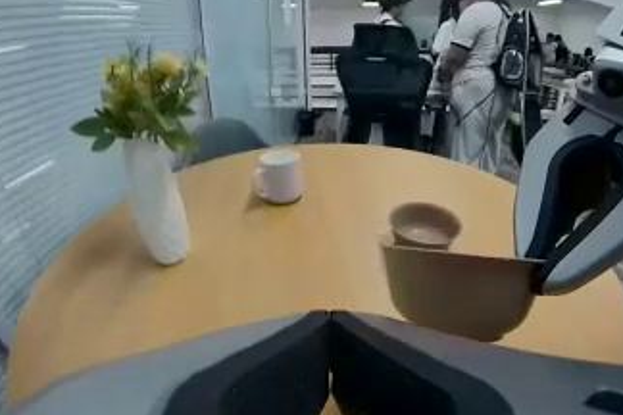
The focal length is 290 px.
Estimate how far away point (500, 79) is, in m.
1.320
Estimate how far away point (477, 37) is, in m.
1.321
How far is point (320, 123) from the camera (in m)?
3.850
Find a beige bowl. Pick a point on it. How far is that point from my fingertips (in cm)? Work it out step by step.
Where the fingertips would meet: at (342, 304), depth: about 11.0 cm
Beige bowl: at (422, 225), depth: about 48.3 cm
Forward = object depth - fingertip depth = 48.3 - 11.0 = 37.3 cm
Right of the fingertips: about 16.3 cm
Down from the fingertips: about 4.1 cm
Total distance = sqrt(forward^2 + right^2 + down^2) = sqrt(37.3^2 + 16.3^2 + 4.1^2) = 40.9 cm
